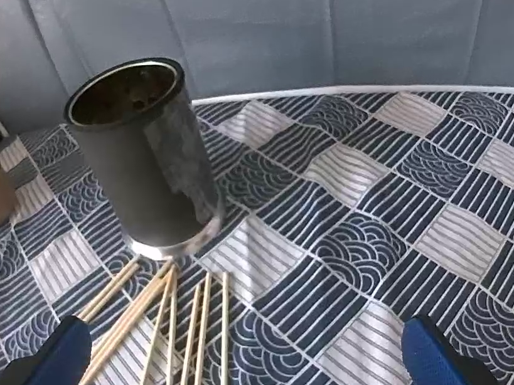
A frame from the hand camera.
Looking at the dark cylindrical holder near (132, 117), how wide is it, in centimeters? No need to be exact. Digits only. 10
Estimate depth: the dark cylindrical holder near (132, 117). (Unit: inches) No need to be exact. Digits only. 11
